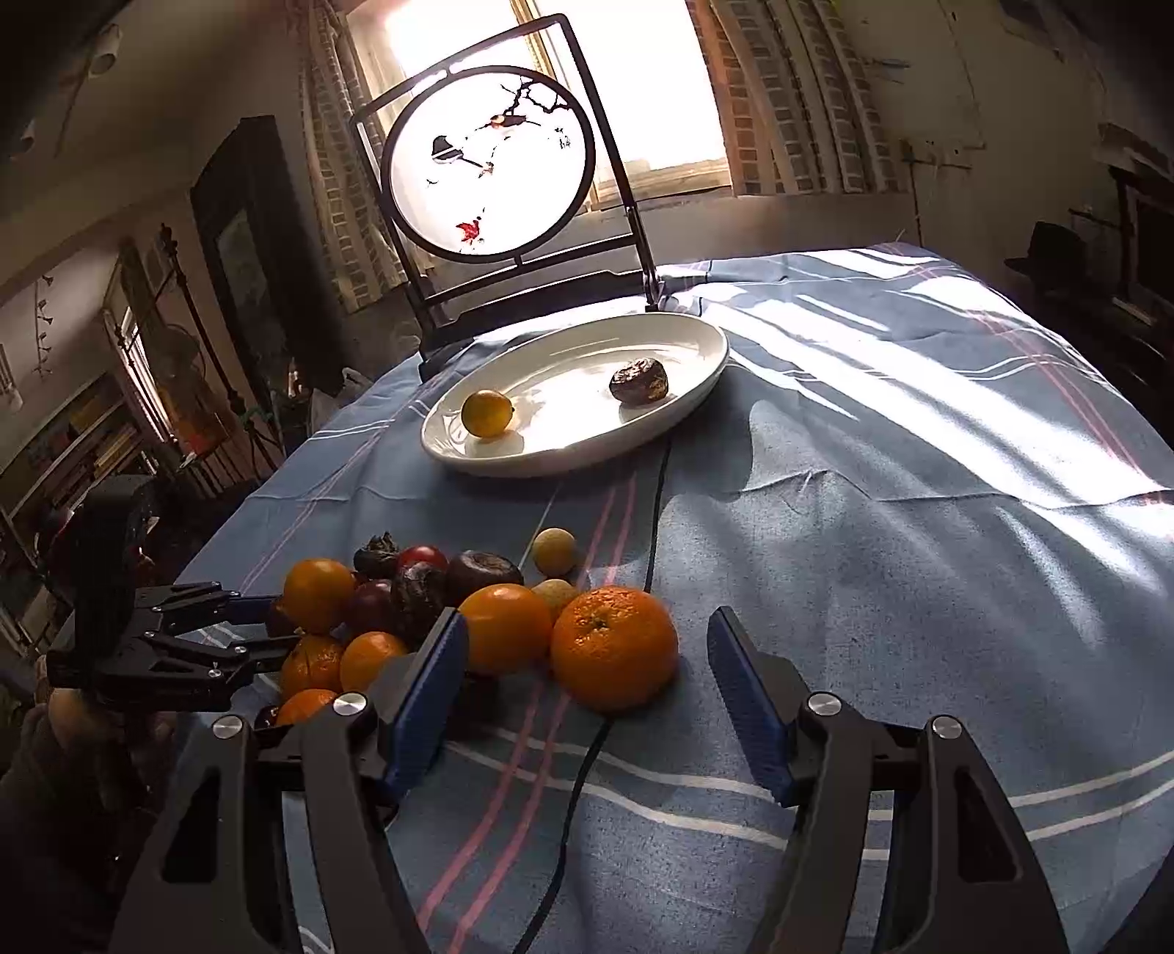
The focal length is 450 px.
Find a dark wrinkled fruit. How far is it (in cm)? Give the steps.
Location: (639, 379)
Edges: (612, 394), (666, 373)
Span in the image = √((666 - 612)² + (394 - 373)²) = 58 px
Actual span ≈ 4.3 cm
Depth = focal length · actual span / span in the image = 450 · 4.3 / 58 = 33.4 cm
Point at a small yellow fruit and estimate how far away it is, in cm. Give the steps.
Location: (485, 413)
Edges: (476, 437), (497, 391)
Span in the image = √((497 - 476)² + (437 - 391)²) = 51 px
Actual span ≈ 4.1 cm
Depth = focal length · actual span / span in the image = 450 · 4.1 / 51 = 36.2 cm
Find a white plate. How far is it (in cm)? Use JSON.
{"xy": [559, 462], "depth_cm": 26.4}
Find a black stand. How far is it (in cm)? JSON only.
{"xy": [491, 161], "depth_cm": 47.2}
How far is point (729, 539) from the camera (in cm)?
19.9
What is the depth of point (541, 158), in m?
0.470
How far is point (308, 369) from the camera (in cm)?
146.4
